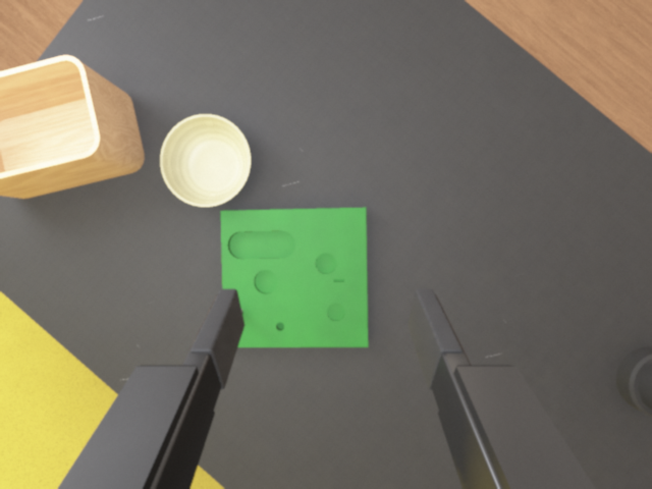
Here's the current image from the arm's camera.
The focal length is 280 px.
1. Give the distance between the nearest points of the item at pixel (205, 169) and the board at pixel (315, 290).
approx. 0.4 in
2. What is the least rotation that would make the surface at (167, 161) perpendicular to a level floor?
approx. 28 deg
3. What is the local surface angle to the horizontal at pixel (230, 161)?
approx. 2 deg
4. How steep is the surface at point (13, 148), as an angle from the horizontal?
approx. 0 deg
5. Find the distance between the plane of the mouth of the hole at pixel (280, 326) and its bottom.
approx. 0.3 in
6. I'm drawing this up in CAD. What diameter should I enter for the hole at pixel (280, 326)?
approx. 0.5 in
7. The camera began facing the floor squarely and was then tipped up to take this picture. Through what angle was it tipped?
approx. 3 deg
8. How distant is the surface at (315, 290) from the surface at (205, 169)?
approx. 9.1 in
